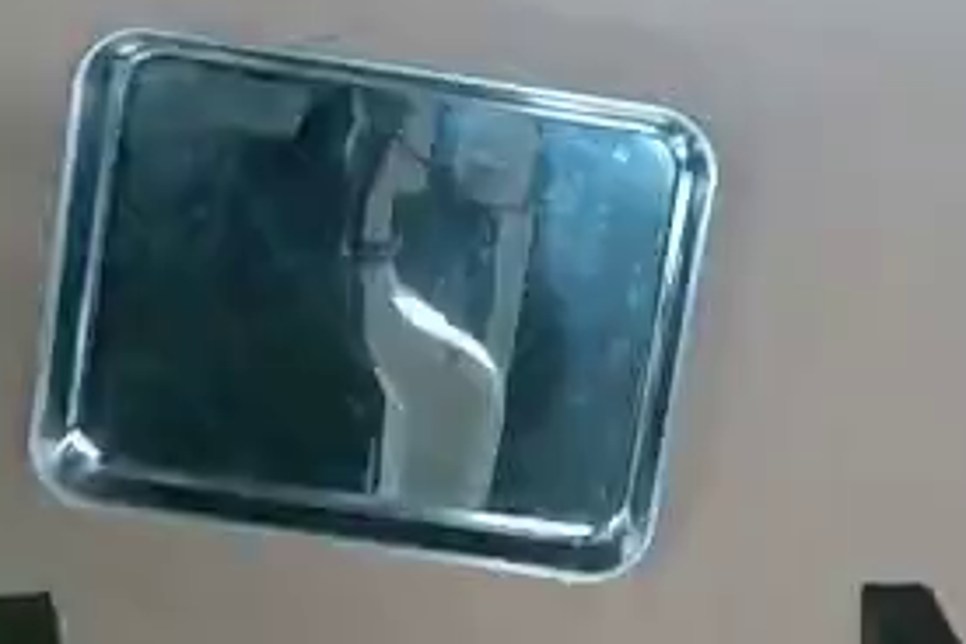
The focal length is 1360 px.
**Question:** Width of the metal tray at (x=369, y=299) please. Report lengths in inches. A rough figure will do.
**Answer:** That'd be about 11 inches.

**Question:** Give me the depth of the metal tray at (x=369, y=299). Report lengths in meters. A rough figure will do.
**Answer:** The depth is 0.57 meters.

